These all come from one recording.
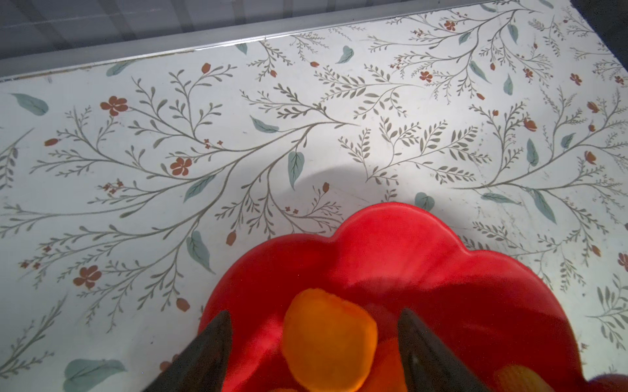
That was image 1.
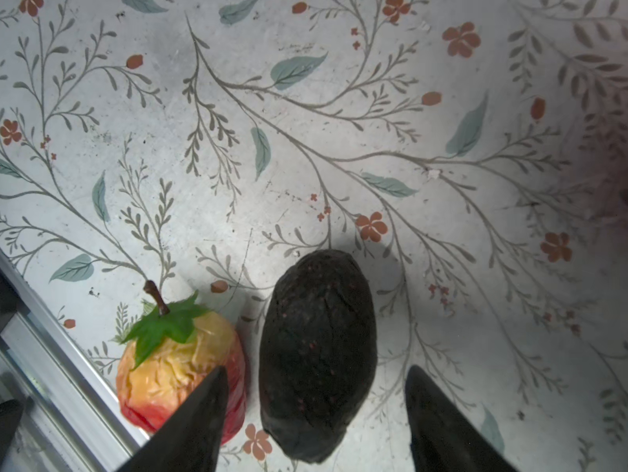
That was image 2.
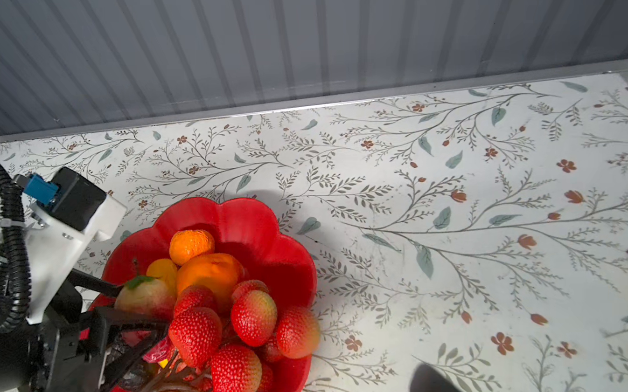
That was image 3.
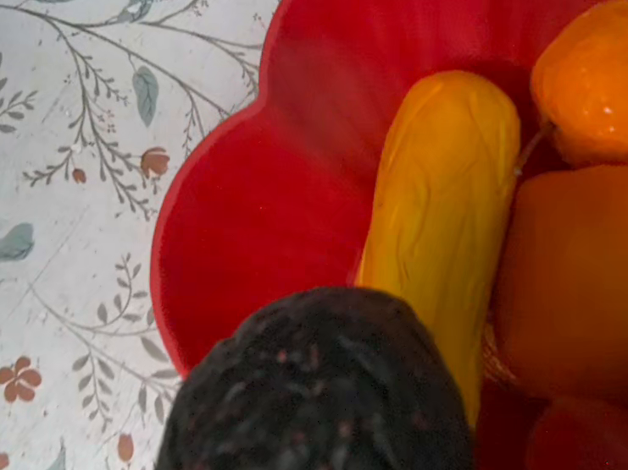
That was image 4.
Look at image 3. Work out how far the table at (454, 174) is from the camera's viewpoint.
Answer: 16.4 inches, roughly.
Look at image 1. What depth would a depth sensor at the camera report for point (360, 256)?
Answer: Estimated at 5.7 inches.
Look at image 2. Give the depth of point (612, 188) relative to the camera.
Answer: Somewhere near 4.7 inches.
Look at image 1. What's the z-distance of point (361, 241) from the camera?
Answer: Somewhere near 5.5 inches.
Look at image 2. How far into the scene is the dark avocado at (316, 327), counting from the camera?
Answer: Estimated at 3.9 inches.
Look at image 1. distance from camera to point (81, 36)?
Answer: 8.2 inches, roughly.
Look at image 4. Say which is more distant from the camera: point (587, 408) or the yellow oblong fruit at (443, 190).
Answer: The more distant is the yellow oblong fruit at (443, 190).
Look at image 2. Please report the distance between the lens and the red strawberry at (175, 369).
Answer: Estimated at 4.3 inches.
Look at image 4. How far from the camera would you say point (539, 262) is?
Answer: About 6.4 inches from the camera.
